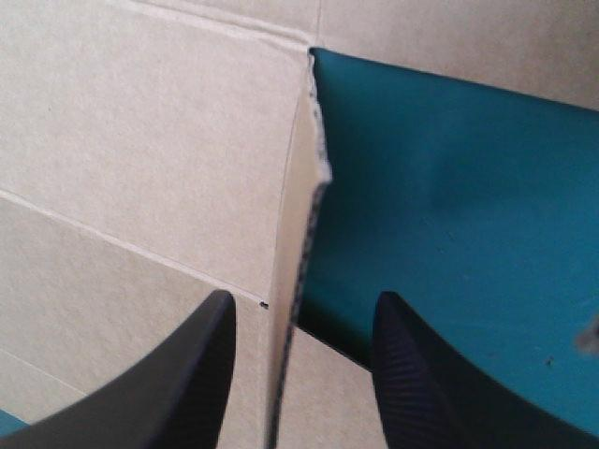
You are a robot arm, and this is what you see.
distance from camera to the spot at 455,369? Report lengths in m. 0.083
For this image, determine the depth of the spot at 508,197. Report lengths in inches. 5.5
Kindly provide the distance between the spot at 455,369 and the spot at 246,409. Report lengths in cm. 18.9
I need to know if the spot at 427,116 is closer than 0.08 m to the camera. nope
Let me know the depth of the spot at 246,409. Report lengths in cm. 24.6
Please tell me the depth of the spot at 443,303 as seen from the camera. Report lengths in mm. 168
